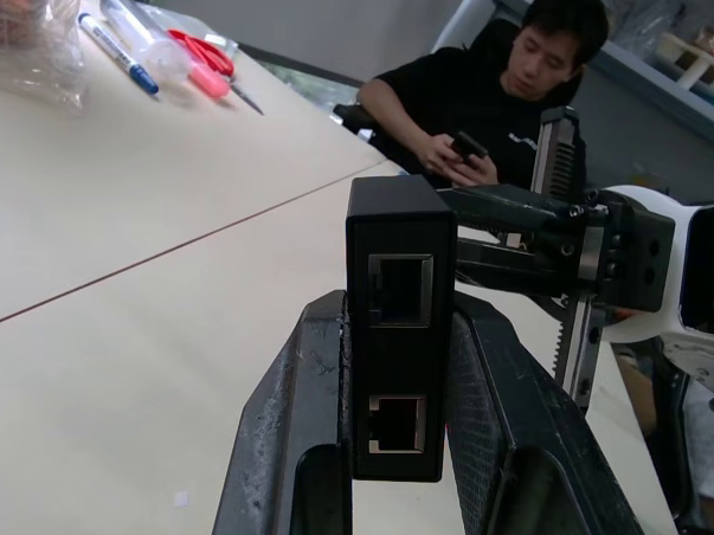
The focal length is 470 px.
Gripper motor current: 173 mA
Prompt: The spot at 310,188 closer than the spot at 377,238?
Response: No.

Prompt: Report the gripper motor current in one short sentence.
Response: The gripper motor current is 173 mA.

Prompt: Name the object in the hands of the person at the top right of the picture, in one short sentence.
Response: It is a phone.

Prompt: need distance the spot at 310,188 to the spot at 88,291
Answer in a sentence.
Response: The actual distance between the spot at 310,188 and the spot at 88,291 is close to 258 mm.

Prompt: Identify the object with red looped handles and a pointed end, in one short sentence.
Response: It is a pair of scissors.

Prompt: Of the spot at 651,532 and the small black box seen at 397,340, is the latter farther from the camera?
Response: No.

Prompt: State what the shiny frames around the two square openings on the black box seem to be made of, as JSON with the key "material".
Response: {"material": "metal"}

